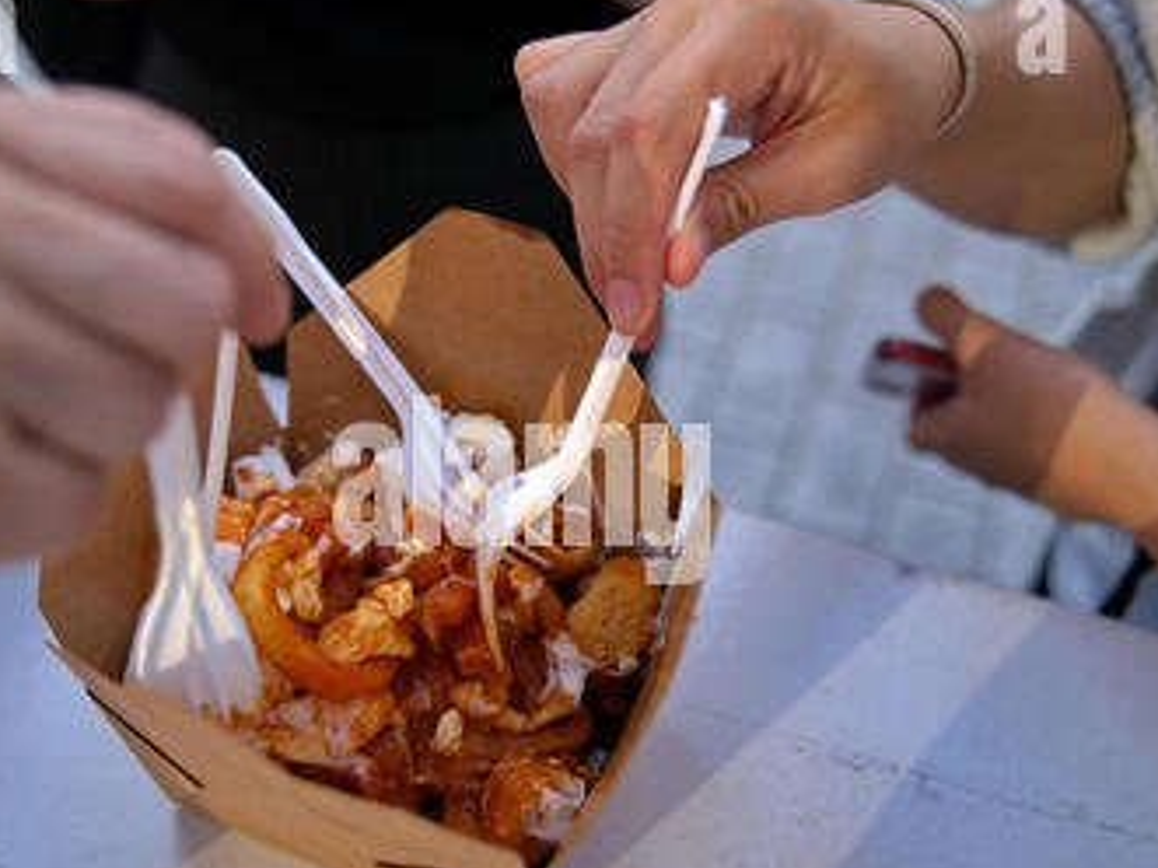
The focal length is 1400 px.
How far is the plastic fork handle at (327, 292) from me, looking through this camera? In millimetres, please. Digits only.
356
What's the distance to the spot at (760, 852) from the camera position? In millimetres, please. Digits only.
401
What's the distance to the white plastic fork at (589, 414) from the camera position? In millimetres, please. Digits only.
340
